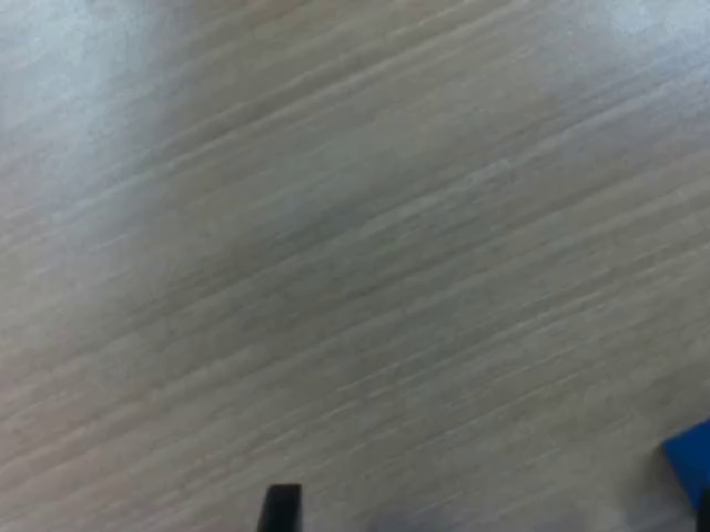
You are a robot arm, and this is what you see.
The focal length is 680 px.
[request] What depth does the camera see the surface at (604,231) at? Use inches.
[reply] The distance from the camera to the surface at (604,231) is 7.1 inches.
[request] Report the depth value at the surface at (118,337). Use inches.
[reply] The camera is separated from the surface at (118,337) by 7.2 inches.
[request] I want to know how far the surface at (545,118) is from the camera. Use inches.
[reply] Measured from the camera, the surface at (545,118) is 7.1 inches away.
[request] From the camera, how far is the surface at (178,37)? Use inches.
[reply] Along the camera's viewing axis, the surface at (178,37) is 7.1 inches out.
[request] How far is the surface at (125,436) from me, looking through this camera? Use inches.
[reply] The camera is separated from the surface at (125,436) by 7.2 inches.
[request] I'd like the distance from the camera to the surface at (328,156). Use inches.
[reply] The surface at (328,156) lies at roughly 7.1 inches from the camera.
